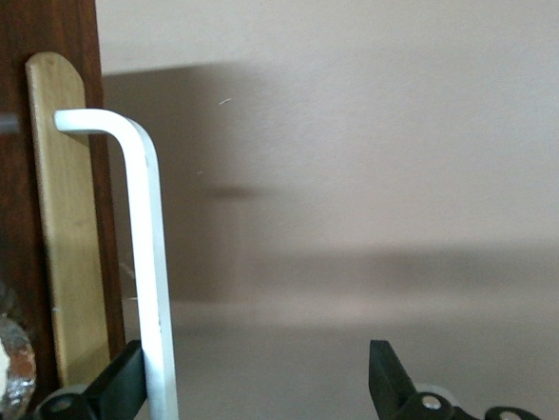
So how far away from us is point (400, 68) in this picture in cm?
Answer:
25.1 cm.
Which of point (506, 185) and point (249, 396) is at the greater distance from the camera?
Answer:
Point (249, 396).
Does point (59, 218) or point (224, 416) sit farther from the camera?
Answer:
Point (224, 416).
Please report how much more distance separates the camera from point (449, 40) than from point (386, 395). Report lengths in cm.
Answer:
12.3 cm.
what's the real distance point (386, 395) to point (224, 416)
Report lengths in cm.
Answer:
21.5 cm.
